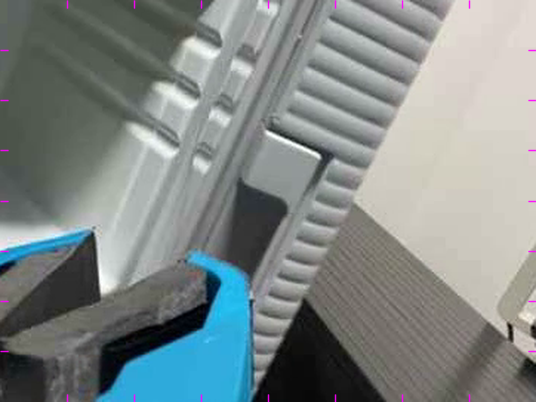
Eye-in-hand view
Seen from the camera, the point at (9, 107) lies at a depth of 35.1 centimeters.
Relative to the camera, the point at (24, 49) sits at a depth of 34.2 centimeters.
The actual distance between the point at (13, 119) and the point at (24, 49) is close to 3.7 centimeters.
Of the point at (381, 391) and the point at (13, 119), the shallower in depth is the point at (13, 119).
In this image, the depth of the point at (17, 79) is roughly 34.7 centimeters.
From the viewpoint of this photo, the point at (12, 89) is 34.8 centimeters away.
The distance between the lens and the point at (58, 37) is 34.9 centimeters.
